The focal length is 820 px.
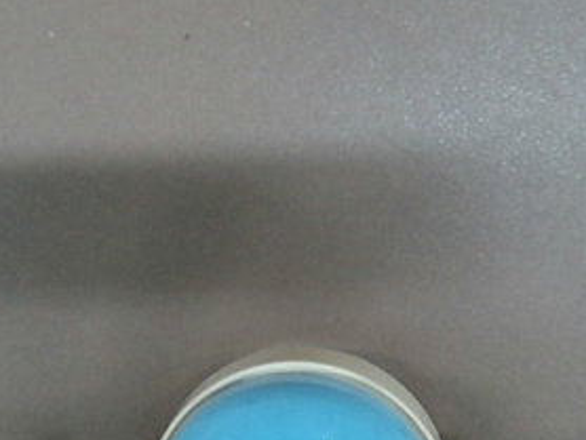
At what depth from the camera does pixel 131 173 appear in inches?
6.86

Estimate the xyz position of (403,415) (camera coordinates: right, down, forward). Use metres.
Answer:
(0.022, 0.038, 0.159)

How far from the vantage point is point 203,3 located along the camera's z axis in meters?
0.171

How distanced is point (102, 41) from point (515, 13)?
0.087m

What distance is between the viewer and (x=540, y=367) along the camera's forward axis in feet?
0.559

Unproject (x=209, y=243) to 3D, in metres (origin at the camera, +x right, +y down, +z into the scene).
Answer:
(-0.018, 0.005, 0.174)

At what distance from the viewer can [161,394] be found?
0.581ft

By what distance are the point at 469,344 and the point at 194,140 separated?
72 mm

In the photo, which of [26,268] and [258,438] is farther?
[26,268]

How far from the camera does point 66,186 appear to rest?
0.176 m

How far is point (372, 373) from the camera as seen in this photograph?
0.548 ft

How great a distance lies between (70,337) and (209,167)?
4.8 centimetres

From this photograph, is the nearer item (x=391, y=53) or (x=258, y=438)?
(x=258, y=438)

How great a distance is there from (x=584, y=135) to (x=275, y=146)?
6.4 centimetres

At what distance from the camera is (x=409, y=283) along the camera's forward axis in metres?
0.171

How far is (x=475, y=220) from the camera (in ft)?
0.556

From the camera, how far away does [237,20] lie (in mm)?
170

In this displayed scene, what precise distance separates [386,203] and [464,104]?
0.086 ft

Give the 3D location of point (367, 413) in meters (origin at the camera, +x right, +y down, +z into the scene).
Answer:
(0.014, 0.036, 0.151)
